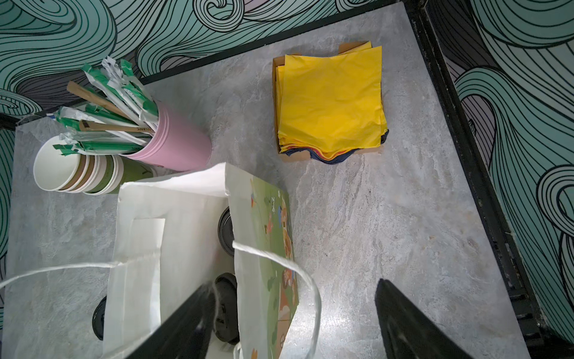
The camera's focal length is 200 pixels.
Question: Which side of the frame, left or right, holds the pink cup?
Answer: left

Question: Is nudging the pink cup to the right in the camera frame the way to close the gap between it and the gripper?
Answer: yes

